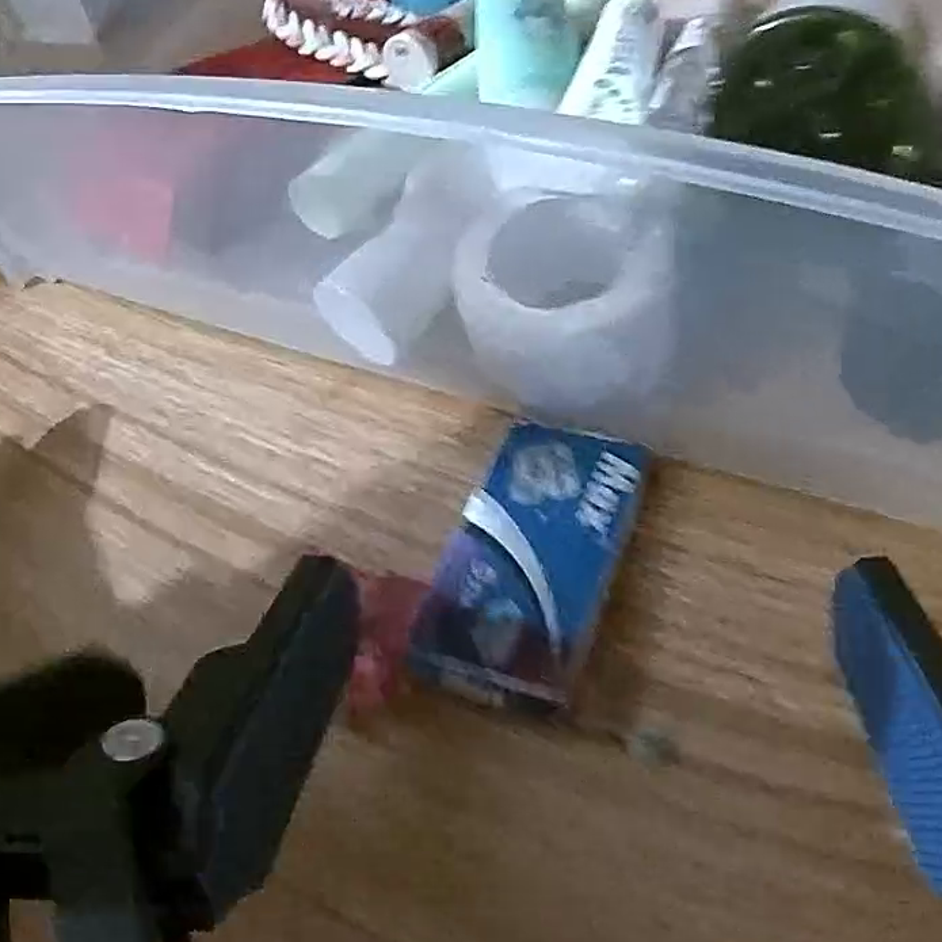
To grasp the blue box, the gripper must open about 2.7 centimetres.
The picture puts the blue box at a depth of 12.3 centimetres.
